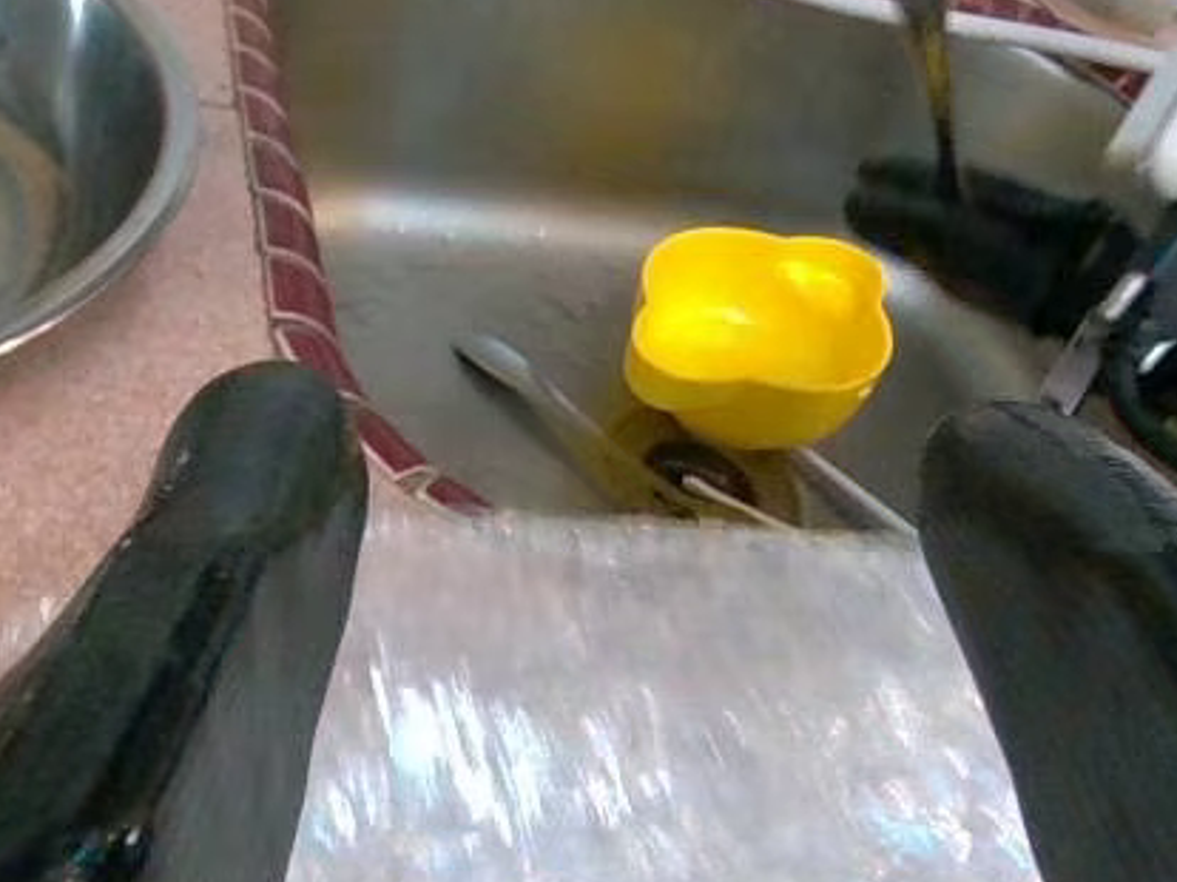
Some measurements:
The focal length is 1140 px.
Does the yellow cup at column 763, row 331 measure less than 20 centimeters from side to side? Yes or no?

Yes.

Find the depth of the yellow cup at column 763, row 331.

47.7 centimeters.

